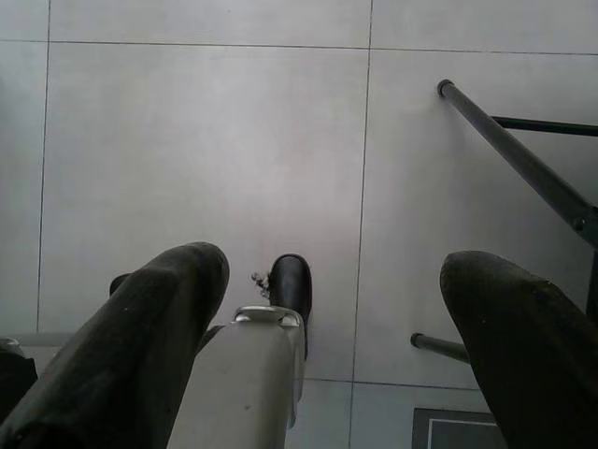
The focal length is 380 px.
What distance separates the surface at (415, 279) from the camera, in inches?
~25.4 in.
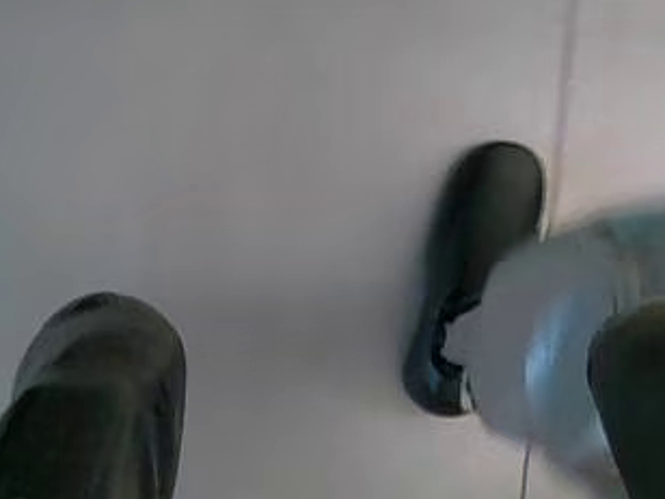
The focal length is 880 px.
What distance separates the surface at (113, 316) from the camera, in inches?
~3.8 in.
